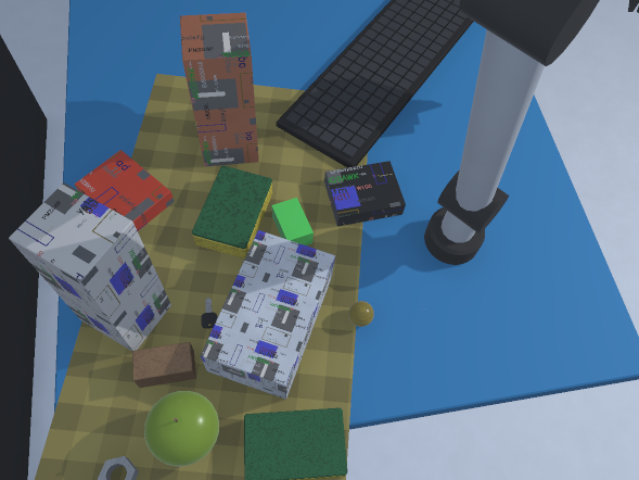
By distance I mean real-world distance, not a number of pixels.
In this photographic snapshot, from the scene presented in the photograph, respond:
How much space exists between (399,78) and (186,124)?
0.32 m

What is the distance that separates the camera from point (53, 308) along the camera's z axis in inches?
59.06

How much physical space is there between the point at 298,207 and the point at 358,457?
842 mm

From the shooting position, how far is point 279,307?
637 mm

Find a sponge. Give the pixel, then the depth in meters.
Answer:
(294,445), 0.602 meters

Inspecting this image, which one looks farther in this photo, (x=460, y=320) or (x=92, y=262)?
(x=460, y=320)

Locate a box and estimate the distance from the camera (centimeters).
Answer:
[94, 265], 50.2 centimeters

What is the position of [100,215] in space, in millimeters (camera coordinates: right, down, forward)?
(-195, -22, 523)

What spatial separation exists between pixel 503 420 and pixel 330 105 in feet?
3.18

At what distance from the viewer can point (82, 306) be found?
23.41 inches

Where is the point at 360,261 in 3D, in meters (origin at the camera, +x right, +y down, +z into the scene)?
(0.053, 0.027, 0.737)

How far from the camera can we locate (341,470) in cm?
59.2

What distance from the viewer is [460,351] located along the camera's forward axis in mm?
686

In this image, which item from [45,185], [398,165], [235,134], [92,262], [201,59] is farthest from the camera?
[45,185]

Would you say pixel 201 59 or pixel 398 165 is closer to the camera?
pixel 201 59

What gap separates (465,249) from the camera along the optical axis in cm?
71.3

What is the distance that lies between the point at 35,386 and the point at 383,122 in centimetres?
109.5

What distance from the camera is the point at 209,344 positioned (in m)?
0.61

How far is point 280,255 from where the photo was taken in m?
0.67
